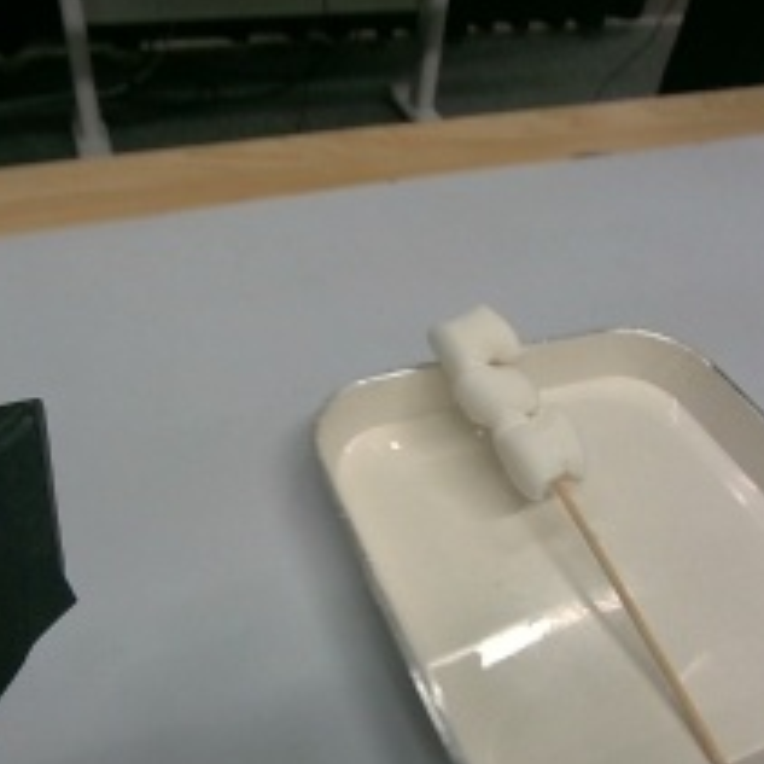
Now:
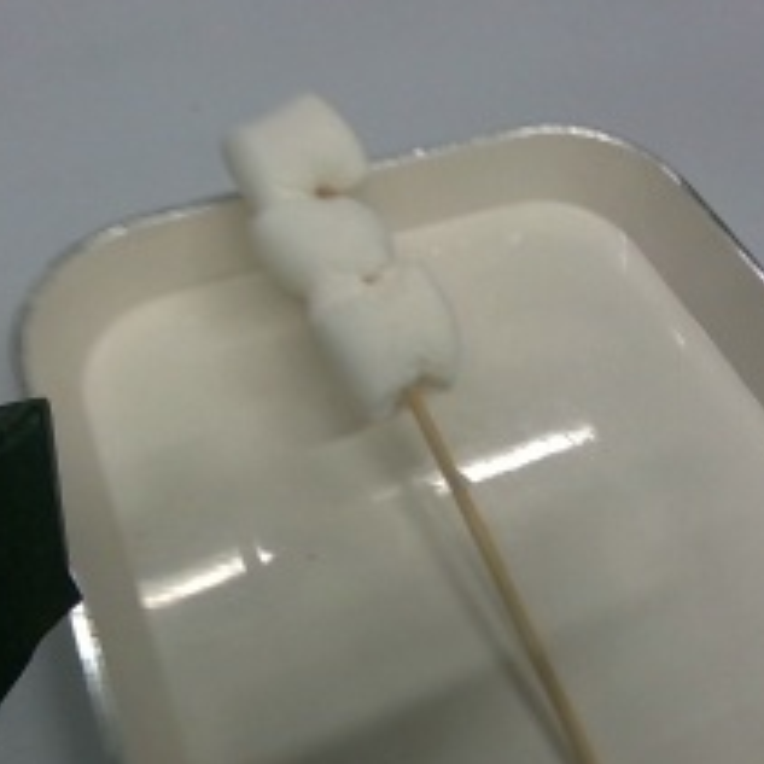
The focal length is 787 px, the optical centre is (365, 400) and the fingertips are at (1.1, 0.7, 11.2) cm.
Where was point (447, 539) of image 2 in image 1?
[583, 576]
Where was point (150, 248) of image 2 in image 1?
[378, 394]
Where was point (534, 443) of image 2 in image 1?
[631, 521]
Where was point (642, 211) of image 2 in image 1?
[686, 384]
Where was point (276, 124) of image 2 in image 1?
[465, 321]
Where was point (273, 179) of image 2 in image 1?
[467, 353]
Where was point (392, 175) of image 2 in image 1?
[531, 355]
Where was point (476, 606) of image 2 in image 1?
[606, 618]
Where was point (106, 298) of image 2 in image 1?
[351, 425]
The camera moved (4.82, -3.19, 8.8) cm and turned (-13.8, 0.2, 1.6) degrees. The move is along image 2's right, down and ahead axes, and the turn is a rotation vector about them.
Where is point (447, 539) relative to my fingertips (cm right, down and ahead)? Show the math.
In image 1: (583, 576)
Lens distortion: small
With the camera's turn undone = (583, 576) rotated by (13.8, -0.2, -1.6) degrees = (577, 378)
Disparity in y = 378 - 539 = -161 px
Pixels from centre = 378 - 400 = -22 px
Depth = (focal length * move down - pixels from centre * move ahead) / disparity = (787 * (-3.19) - (-22) * 8.8) / (-161) = (-2510.53 - (-193.6)) / (-161) = -2316.93 / (-161) = 14.4 cm
Right of the camera = (x - centre x) * depth / focal length = (447 - 365) * 14.4 / 787 = 1.5 cm
Down from the camera = (y - centre y) * depth / focal length = (539 - 400) * 14.4 / 787 = 2.5 cm
From the fingertips = (right, down, depth) - fingertips = (1.5, 2.5, 14.4) - (1.1, 0.7, 11.2) = (0.4, 1.8, 3.2) cm
Between the fingers? no
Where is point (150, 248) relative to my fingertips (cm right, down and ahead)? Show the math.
In image 1: (378, 394)
Lens distortion: small
With the camera's turn undone = (378, 394) rotated by (13.8, -0.2, -1.6) degrees = (373, 200)
Disparity in x = 373 - 150 = 223 px
Pixels from centre = 373 - 365 = 8 px
Depth = (focal length * move right - pixels from centre * move ahead) / disparity = (787 * 4.82 - 8 * 8.8) / 223 = (3793.34 - 70.4) / 223 = 3722.94 / 223 = 16.7 cm
Right of the camera = (x - centre x) * depth / focal length = (150 - 365) * 16.7 / 787 = -4.6 cm
Down from the camera = (y - centre y) * depth / focal length = (248 - 400) * 16.7 / 787 = -3.2 cm
From the fingertips = (right, down, depth) - fingertips = (-4.6, -3.2, 16.7) - (1.1, 0.7, 11.2) = (-5.7, -3.9, 5.5) cm
Between the fingers? no
